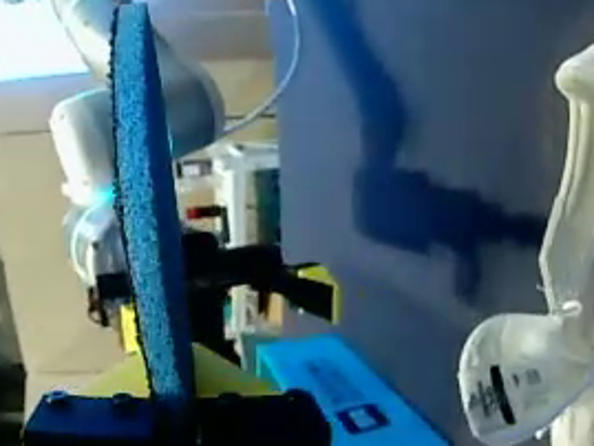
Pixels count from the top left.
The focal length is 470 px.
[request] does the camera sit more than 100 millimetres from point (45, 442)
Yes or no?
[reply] no
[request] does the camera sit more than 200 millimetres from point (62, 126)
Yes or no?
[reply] yes
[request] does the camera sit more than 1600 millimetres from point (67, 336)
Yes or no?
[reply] yes
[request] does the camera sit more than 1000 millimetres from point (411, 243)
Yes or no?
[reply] no
